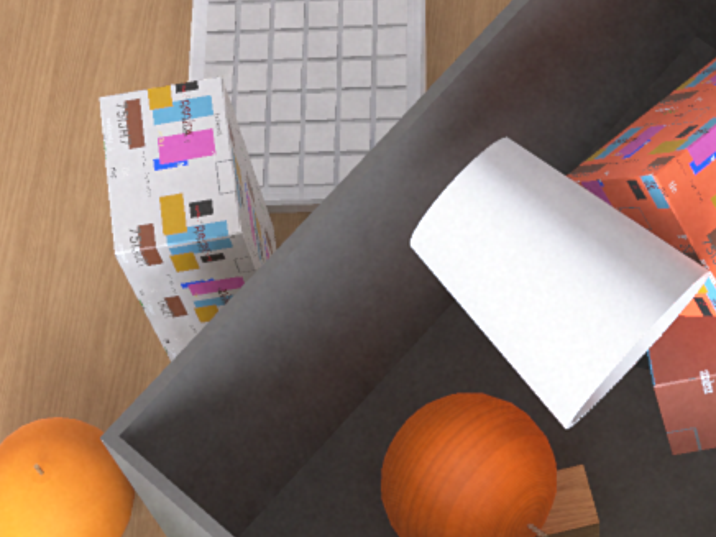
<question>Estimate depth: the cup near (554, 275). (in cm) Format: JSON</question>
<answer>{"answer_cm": 84.2}</answer>
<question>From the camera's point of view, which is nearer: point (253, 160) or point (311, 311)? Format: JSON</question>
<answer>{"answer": "point (311, 311)"}</answer>
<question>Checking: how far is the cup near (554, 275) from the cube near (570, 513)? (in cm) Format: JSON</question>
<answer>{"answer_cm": 20.9}</answer>
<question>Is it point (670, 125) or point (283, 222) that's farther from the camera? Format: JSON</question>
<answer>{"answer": "point (283, 222)"}</answer>
